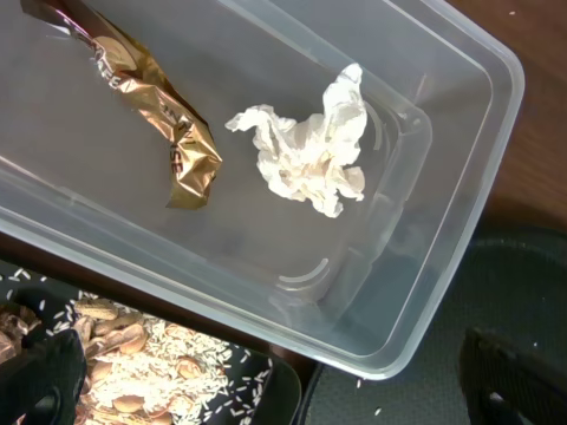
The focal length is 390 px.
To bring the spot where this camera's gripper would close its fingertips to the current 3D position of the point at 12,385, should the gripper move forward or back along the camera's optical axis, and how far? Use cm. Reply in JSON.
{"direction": "back", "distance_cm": 2.6}

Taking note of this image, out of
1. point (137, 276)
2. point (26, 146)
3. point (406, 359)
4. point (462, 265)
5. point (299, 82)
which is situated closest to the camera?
point (137, 276)

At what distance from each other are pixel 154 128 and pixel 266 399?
8.39 inches

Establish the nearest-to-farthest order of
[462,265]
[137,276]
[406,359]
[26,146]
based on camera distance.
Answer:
[137,276] → [406,359] → [26,146] → [462,265]

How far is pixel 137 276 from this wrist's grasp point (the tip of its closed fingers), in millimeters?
95

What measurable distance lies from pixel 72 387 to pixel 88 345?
185 millimetres

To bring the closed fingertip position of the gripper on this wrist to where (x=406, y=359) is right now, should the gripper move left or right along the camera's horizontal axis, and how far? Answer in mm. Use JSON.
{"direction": "right", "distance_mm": 66}

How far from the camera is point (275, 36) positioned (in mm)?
275

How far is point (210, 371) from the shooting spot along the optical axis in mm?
273

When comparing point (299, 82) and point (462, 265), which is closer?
point (299, 82)

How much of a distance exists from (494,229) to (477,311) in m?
0.070

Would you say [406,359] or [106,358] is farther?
[106,358]

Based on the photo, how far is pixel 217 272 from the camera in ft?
0.887

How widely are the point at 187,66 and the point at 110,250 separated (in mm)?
134

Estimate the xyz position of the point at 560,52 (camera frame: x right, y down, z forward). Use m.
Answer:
(0.247, -0.143, 0.346)

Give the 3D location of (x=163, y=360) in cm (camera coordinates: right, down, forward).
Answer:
(-8.3, 10.3, 26.2)

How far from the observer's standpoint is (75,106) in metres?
0.246

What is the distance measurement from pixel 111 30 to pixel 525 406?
9.84 inches

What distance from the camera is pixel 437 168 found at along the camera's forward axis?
10.54 inches

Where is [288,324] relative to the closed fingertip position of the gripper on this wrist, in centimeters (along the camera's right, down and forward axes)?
(0.7, 4.3, 16.9)

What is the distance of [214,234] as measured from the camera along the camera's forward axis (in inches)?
10.65

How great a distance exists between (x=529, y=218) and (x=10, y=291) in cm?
40.9

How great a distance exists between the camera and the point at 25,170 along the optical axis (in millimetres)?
239

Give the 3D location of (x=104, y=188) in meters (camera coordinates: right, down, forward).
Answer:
(-0.119, -0.016, 0.251)

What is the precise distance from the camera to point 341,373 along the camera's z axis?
0.298 m

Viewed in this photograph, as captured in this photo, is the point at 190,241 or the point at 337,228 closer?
the point at 190,241

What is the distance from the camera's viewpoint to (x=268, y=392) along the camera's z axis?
28.6cm
